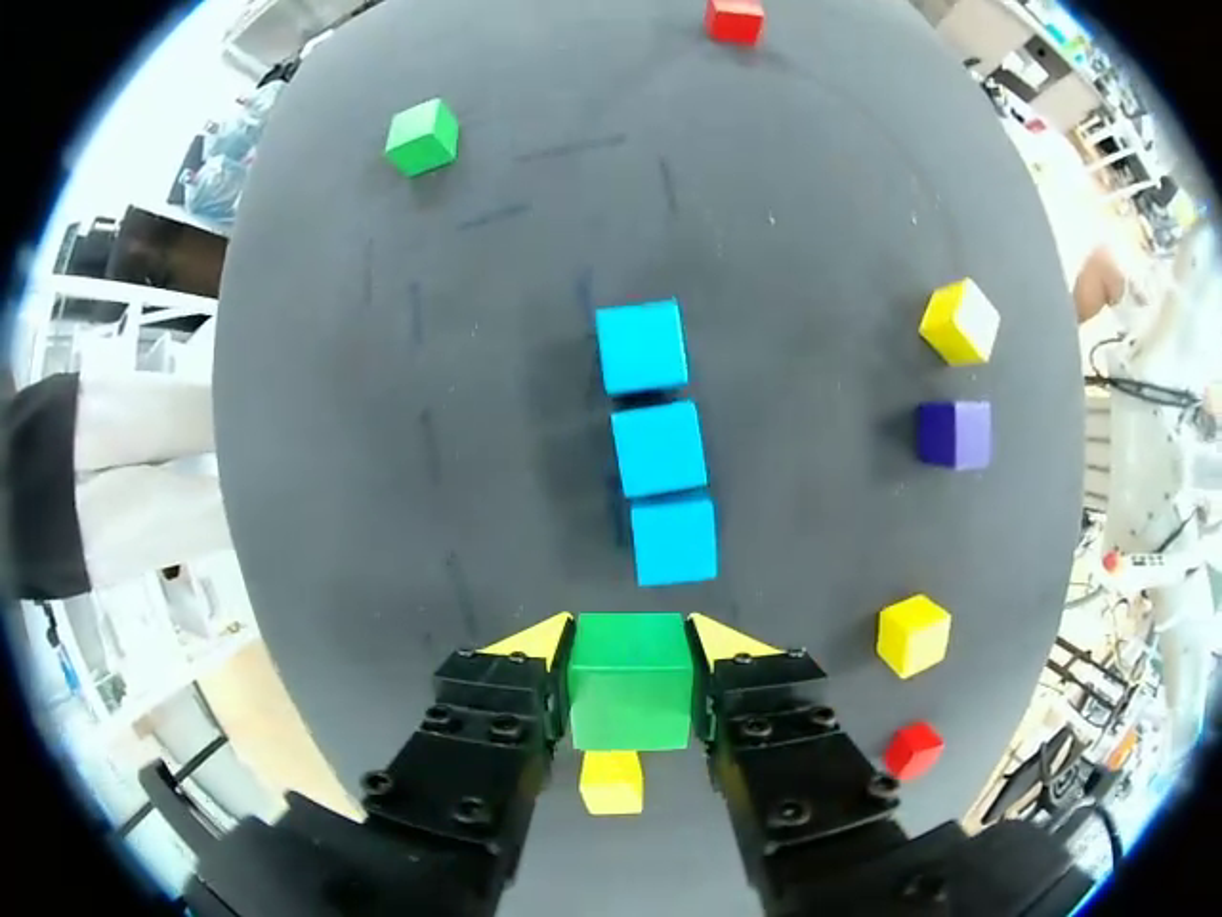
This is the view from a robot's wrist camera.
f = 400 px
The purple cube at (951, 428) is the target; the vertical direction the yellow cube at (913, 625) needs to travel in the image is up.
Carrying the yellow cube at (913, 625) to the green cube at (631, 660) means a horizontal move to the left in the frame.
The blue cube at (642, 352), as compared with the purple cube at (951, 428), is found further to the left in the image.
